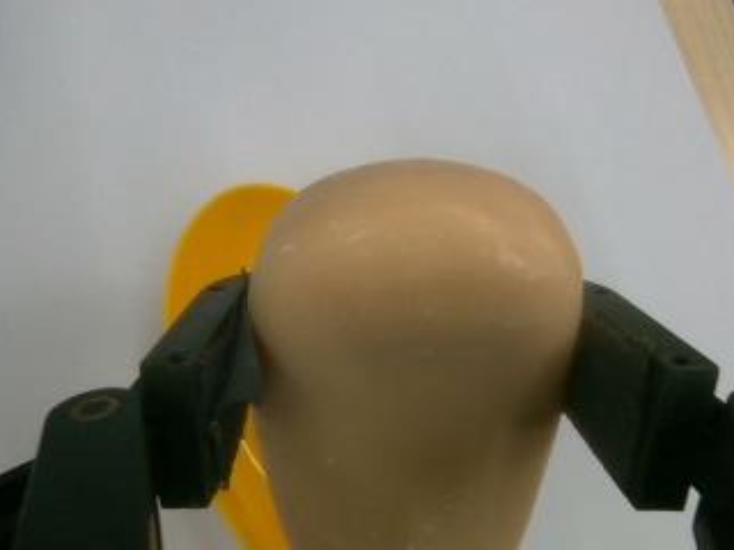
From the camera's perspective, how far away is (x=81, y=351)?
0.177 m

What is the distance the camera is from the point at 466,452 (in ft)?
0.271

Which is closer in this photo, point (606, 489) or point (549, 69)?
point (606, 489)

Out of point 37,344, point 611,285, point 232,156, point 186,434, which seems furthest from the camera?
point 611,285

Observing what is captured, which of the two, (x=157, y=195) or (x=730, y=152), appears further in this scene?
(x=730, y=152)

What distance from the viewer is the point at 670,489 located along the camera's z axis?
0.072m

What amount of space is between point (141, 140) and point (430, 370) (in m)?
0.171

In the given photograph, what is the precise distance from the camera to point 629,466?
0.074 m

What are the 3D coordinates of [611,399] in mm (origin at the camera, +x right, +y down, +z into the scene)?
(38, 20, 78)

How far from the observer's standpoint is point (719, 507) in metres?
0.066

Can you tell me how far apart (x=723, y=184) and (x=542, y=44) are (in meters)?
0.134

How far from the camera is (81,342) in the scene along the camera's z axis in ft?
0.583

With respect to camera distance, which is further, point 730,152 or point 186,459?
point 730,152

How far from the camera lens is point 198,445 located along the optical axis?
67mm

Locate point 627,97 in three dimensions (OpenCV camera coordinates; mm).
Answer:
(144, -98, 277)

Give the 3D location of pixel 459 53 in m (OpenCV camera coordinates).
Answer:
(0.046, -0.111, 0.249)

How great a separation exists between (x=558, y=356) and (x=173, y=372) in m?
0.059

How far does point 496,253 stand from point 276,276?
0.033m

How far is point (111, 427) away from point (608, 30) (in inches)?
12.52

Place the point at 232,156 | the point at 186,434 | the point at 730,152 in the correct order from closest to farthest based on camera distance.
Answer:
the point at 186,434 < the point at 232,156 < the point at 730,152

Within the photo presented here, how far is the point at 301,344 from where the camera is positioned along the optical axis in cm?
7.7

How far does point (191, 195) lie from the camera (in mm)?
199

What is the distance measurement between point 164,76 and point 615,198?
225mm
